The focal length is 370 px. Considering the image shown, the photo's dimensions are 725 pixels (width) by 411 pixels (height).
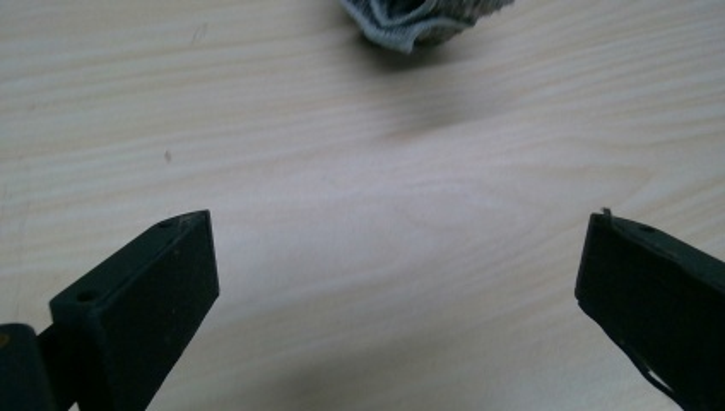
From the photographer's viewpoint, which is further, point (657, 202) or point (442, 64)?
point (442, 64)

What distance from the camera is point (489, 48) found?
207mm

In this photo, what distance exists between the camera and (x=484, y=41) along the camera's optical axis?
0.209m

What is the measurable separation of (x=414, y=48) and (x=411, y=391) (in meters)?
0.169

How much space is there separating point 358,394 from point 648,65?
0.230 meters

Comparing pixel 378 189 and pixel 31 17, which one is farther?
pixel 31 17

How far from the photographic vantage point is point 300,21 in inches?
8.29

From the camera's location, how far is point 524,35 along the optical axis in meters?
0.214

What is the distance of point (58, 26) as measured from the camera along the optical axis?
199 millimetres

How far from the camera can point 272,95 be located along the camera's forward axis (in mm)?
184

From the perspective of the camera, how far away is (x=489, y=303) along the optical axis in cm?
14.1

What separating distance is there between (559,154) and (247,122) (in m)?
0.149

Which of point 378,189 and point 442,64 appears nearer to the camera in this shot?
point 378,189

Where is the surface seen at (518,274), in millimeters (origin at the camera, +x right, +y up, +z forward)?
(62, -27, 146)

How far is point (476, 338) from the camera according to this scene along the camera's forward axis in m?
0.135

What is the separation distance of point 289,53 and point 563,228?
0.159 m

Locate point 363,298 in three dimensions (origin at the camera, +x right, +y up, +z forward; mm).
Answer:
(0, -35, 139)
